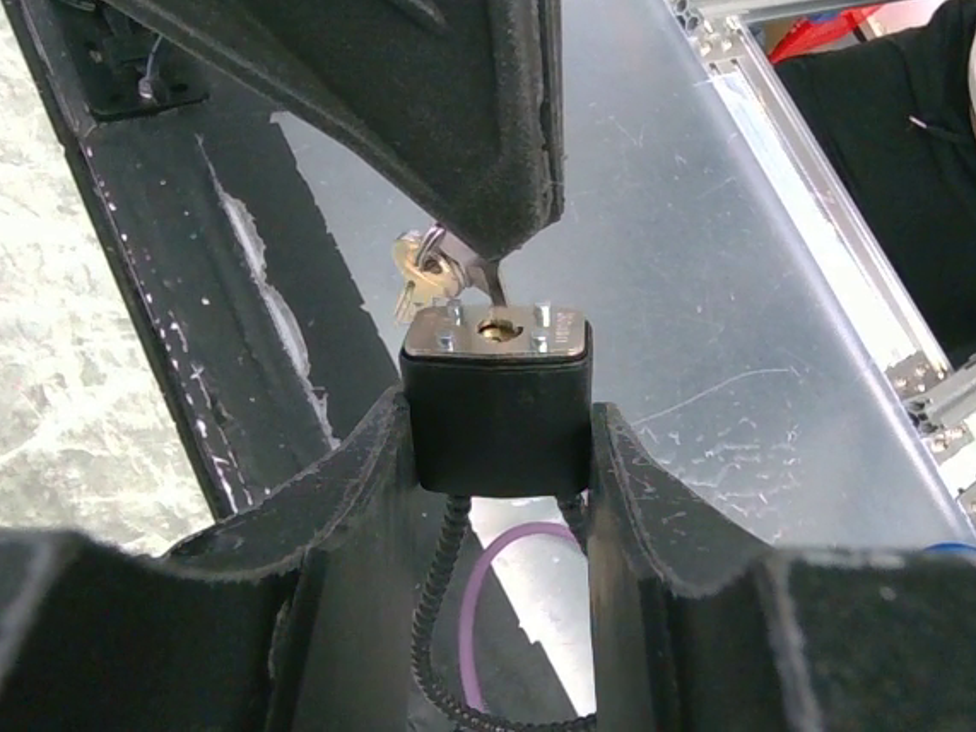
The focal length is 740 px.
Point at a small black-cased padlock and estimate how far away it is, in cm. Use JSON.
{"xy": [494, 360], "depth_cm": 12.4}
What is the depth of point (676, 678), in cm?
4.8
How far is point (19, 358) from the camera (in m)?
0.387
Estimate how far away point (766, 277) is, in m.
0.612
